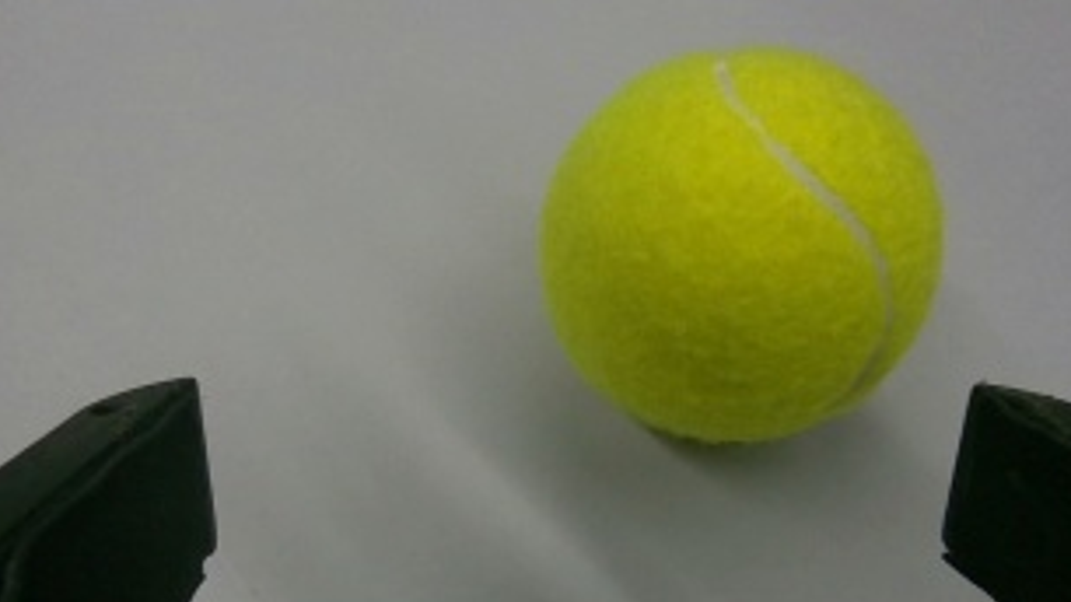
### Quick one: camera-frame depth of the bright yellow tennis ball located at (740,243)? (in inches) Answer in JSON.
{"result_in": 4.0}

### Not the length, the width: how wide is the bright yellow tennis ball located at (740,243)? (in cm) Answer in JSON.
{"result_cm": 6.0}

